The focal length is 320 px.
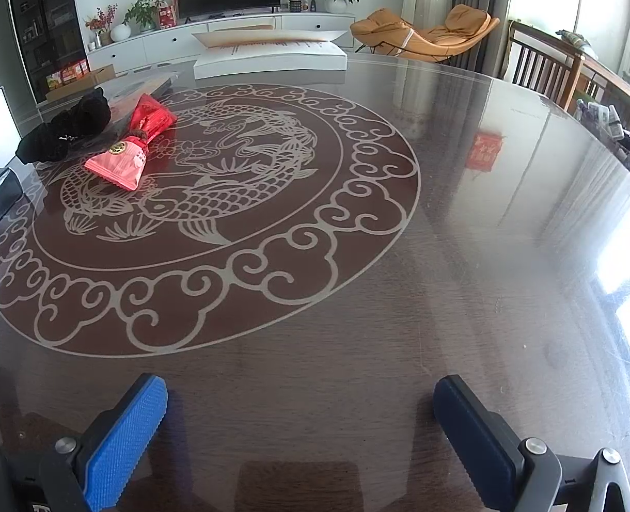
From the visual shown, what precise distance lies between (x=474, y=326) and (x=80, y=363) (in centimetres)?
18.2

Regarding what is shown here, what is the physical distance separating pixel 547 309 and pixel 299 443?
5.70 inches

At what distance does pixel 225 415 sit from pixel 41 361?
0.101 meters

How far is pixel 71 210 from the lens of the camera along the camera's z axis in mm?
179

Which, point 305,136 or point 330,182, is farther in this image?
point 305,136

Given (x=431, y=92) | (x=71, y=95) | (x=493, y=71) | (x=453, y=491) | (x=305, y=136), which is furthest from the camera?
(x=493, y=71)

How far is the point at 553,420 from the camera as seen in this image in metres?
0.099

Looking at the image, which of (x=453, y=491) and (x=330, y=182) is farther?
(x=330, y=182)

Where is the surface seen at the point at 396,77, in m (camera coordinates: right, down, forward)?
(0.113, -0.245, 0.377)

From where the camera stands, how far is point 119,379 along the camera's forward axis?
107 millimetres

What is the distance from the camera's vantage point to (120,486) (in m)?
0.057

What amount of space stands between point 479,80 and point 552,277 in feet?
1.505

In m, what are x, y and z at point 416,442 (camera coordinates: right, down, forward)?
(0.038, 0.067, 0.098)

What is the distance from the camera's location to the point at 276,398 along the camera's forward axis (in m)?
0.108

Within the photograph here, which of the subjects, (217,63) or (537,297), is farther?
(217,63)

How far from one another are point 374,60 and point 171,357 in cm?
50.8

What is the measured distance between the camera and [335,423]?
0.103 m

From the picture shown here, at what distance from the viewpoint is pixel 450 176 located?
0.213 metres

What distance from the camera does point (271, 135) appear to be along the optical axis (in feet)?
0.783

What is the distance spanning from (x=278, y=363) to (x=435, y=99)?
13.74 inches

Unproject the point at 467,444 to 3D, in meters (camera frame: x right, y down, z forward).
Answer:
(0.048, 0.056, 0.076)

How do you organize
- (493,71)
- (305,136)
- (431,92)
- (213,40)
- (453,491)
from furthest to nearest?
(493,71), (213,40), (431,92), (305,136), (453,491)

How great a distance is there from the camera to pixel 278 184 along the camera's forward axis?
0.635 ft
